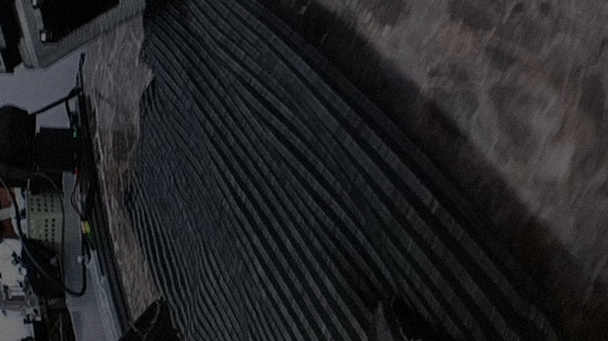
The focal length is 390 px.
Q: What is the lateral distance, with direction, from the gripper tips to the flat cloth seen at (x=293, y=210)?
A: Right: 0.006 metres
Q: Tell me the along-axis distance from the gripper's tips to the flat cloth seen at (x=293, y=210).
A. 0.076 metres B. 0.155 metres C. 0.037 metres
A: C
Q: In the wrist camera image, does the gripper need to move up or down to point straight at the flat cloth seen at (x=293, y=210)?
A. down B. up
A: B
